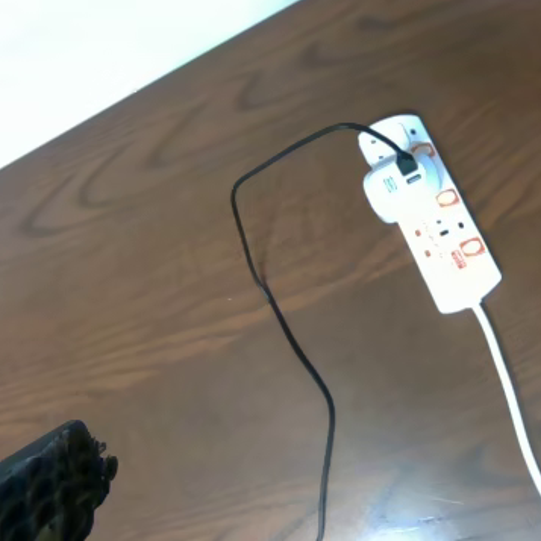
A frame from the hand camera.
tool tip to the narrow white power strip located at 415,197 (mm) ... 385
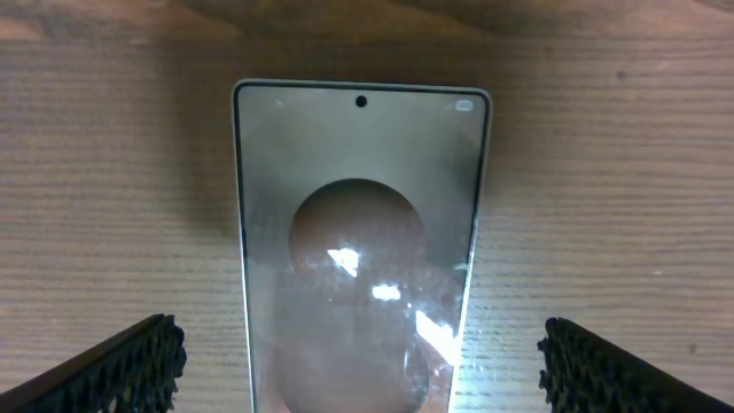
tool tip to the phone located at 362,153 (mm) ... 56
